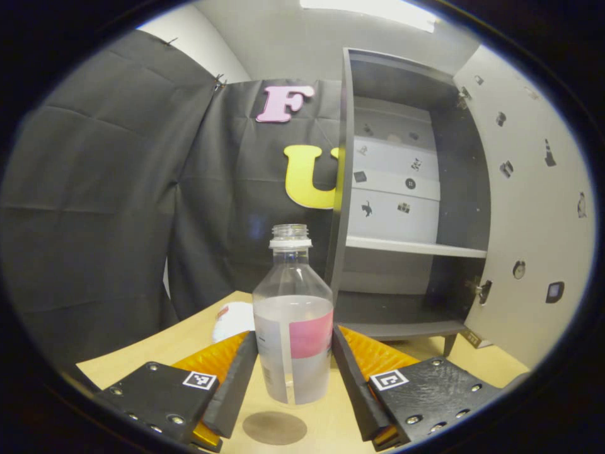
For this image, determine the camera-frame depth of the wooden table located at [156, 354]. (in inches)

11.5 in

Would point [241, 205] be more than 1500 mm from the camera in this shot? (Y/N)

N

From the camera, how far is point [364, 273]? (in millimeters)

621 mm

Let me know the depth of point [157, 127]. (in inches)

26.2 in

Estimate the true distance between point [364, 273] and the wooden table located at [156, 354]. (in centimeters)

66.8 cm

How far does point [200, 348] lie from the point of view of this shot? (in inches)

15.1 in

